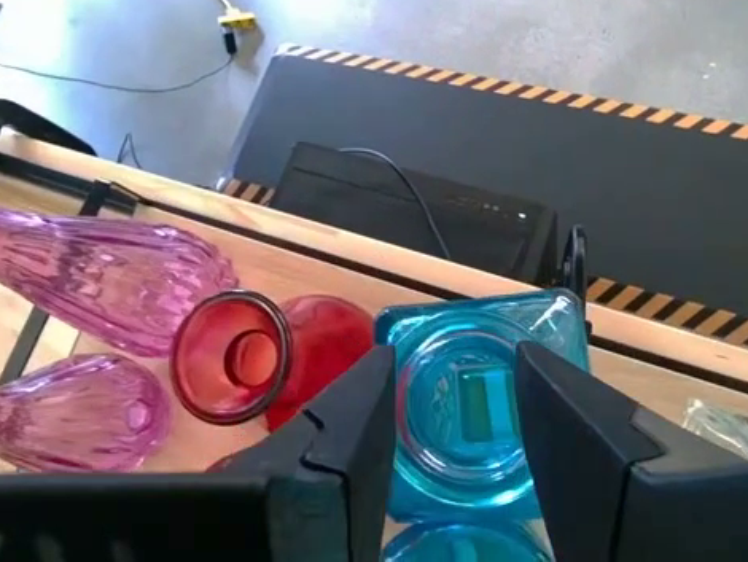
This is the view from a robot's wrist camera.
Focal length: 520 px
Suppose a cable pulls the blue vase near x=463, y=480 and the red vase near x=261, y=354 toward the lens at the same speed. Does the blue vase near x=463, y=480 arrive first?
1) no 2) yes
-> 2)
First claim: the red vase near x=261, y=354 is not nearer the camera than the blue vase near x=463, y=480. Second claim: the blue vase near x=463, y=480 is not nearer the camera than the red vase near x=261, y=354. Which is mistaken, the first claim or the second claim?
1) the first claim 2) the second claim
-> 2)
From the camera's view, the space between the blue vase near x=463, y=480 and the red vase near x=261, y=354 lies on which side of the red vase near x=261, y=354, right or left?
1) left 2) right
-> 2)
